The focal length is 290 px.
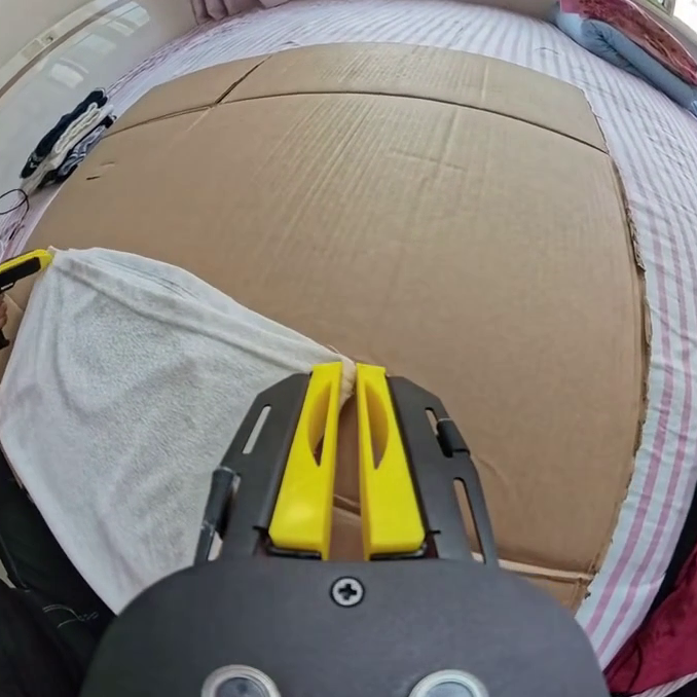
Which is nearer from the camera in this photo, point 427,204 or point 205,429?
point 205,429

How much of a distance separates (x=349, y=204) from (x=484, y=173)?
0.507 ft

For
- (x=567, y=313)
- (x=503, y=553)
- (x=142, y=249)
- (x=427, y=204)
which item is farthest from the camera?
(x=142, y=249)

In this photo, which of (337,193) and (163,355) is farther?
(337,193)

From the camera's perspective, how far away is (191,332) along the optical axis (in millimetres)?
226

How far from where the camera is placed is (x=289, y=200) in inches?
11.16

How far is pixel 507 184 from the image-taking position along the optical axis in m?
0.254

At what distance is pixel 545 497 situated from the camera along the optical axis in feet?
0.541

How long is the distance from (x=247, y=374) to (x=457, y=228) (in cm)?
22.6

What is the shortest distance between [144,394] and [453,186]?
36.5 cm

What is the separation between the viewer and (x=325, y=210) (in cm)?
27.2

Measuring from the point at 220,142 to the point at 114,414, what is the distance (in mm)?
403

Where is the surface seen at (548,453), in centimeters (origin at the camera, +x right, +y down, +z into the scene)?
(14.9, 7.6, 17.4)

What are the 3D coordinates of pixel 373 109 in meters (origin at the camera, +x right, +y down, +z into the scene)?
(0.035, -0.336, 0.326)

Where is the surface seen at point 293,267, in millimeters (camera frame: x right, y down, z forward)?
(-50, -74, 254)

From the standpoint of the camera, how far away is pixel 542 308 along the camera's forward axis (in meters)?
0.209

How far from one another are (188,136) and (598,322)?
0.640 metres

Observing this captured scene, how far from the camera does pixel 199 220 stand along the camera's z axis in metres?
0.298

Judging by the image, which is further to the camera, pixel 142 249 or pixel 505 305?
pixel 142 249

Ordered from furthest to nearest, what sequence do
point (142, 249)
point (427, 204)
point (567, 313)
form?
point (142, 249)
point (427, 204)
point (567, 313)

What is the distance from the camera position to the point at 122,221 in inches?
13.22

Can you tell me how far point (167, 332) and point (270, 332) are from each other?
0.105 meters

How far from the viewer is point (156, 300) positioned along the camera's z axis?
0.814 feet
